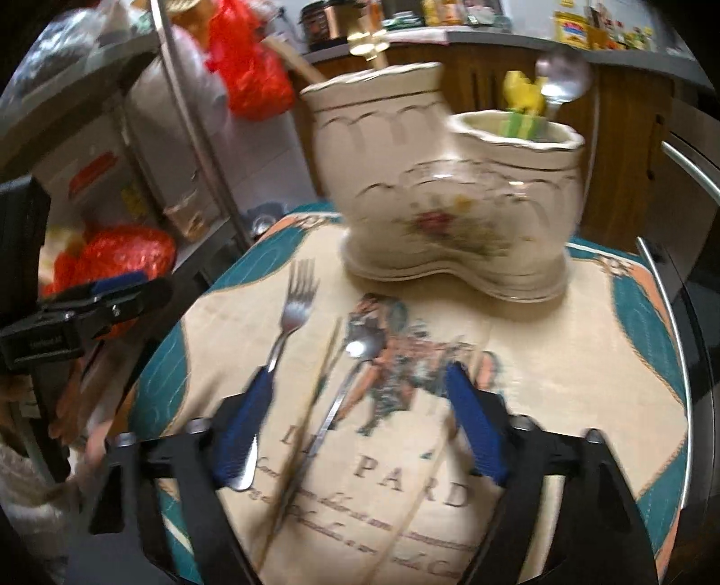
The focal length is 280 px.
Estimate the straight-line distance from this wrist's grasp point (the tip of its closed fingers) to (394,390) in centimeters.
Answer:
3.7

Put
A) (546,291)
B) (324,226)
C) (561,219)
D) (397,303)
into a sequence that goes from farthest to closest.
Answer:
(324,226) > (397,303) > (546,291) > (561,219)

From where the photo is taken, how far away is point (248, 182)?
91.5 centimetres

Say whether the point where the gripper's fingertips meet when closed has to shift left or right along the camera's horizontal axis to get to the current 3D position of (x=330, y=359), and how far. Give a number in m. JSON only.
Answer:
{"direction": "left", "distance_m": 0.021}

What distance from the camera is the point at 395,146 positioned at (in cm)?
12.6

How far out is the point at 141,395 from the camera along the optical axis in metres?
0.175

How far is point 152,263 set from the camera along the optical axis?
1.186 ft

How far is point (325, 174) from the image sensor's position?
0.160 meters

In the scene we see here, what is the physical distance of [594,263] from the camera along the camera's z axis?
17.9 cm

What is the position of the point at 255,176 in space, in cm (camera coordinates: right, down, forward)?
(-40.3, -46.4, 93.7)

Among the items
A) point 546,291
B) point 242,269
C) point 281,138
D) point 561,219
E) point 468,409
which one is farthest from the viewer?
point 281,138

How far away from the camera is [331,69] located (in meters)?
0.780

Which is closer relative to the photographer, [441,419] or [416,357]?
[441,419]

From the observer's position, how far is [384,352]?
175 mm

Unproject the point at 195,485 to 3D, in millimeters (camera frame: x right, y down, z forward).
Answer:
(-41, 47, 48)

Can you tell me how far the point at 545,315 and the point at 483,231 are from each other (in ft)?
0.269

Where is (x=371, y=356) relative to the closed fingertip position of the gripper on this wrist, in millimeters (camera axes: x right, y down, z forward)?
(6, 1, 45)

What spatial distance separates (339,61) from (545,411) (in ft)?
3.736

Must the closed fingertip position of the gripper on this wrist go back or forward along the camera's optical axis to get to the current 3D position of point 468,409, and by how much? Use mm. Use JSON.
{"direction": "back", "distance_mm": 40}

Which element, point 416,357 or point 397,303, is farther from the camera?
point 397,303

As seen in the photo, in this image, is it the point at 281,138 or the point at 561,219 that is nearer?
the point at 561,219

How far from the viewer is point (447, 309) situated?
0.186 metres

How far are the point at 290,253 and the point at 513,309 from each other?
206 millimetres

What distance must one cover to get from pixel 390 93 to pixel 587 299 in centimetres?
19.6

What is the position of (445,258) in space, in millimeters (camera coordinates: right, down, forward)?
(59, -27, 187)

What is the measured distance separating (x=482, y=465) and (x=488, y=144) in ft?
0.437

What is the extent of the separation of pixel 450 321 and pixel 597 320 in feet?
0.384
